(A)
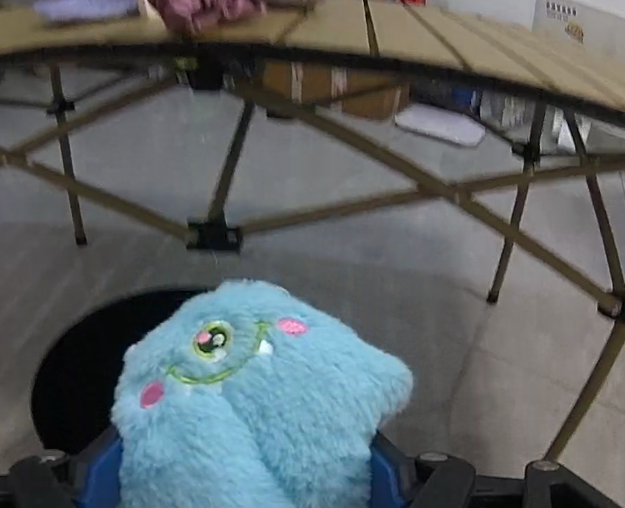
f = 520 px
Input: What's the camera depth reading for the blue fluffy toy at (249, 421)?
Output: approximately 118 mm
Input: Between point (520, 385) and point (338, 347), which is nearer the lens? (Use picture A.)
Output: point (338, 347)
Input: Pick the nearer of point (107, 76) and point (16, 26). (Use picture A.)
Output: point (16, 26)
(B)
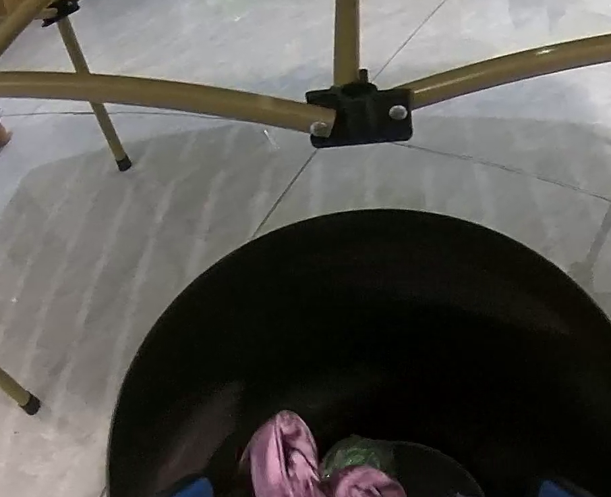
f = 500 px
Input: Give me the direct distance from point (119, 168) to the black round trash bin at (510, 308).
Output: approximately 727 mm
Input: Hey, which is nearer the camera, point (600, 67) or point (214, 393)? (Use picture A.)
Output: point (214, 393)
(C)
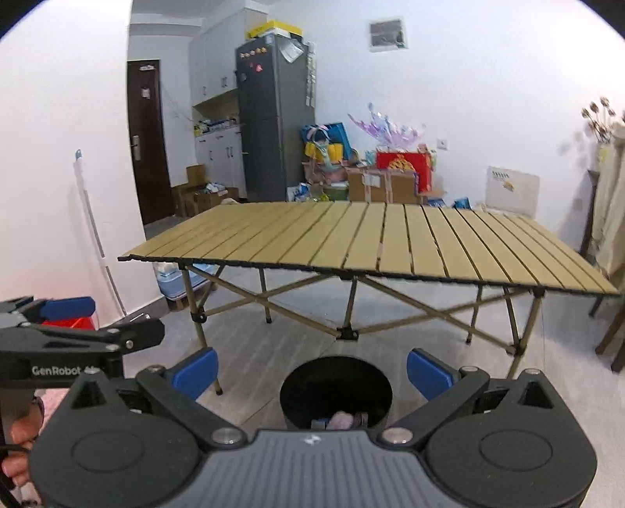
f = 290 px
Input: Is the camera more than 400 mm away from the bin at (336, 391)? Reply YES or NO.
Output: YES
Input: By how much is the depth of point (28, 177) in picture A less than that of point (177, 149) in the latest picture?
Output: 1946 mm
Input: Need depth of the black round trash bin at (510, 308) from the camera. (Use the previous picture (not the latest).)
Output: approximately 237 mm
